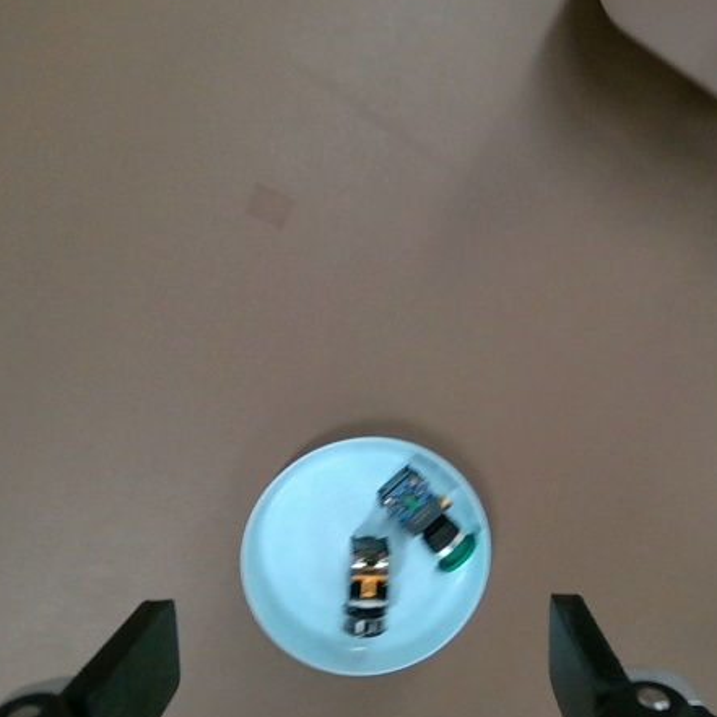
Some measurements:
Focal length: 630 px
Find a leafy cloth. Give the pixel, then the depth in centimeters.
I don't see any leafy cloth in this image.
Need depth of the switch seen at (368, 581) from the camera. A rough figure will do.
45 centimeters.
